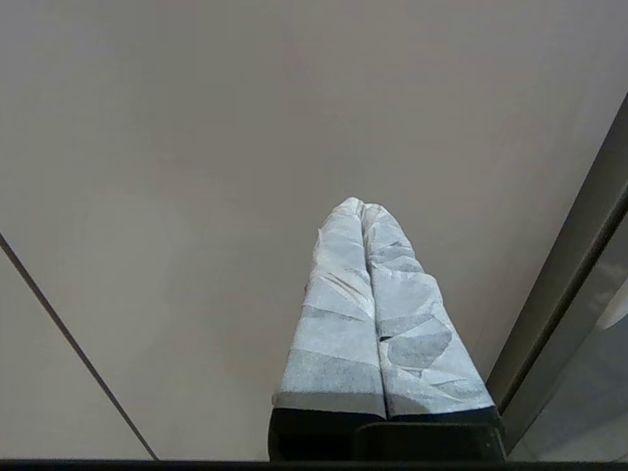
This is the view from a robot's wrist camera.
the spot at pixel (236, 392) vs the cabinet door at (167, 163) nearer: the cabinet door at (167, 163)
true distance the spot at pixel (226, 232) to the cabinet door at (167, 163): 7.4 cm
the spot at pixel (494, 191) → the spot at pixel (525, 392) length: 46.2 cm
the spot at pixel (494, 191) z distance from camera: 40.3 cm
the spot at pixel (558, 260) depth value: 53.5 cm
